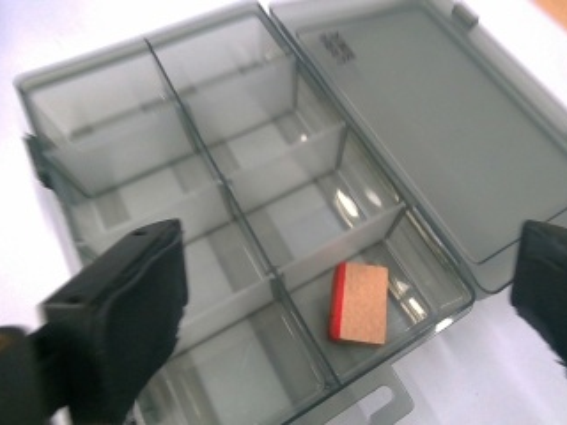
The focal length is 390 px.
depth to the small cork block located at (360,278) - 0.175 m
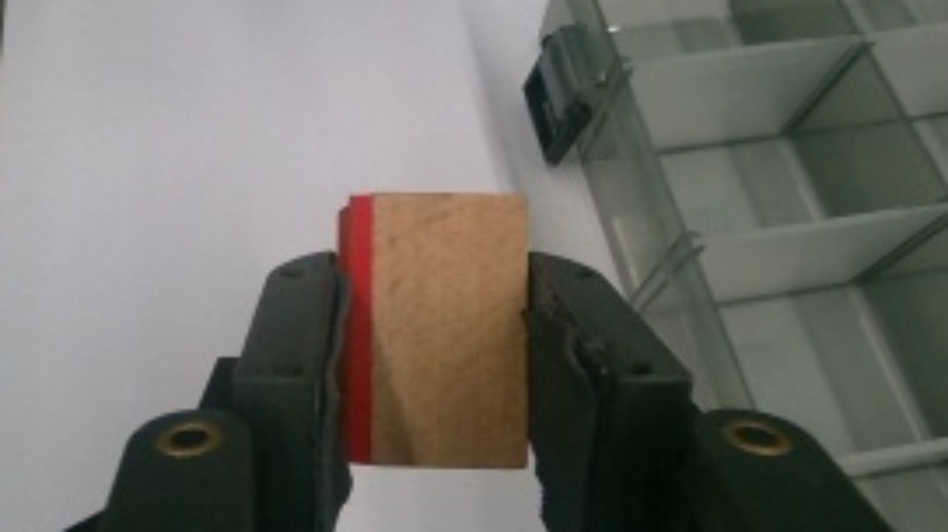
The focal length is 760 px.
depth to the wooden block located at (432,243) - 0.082 m
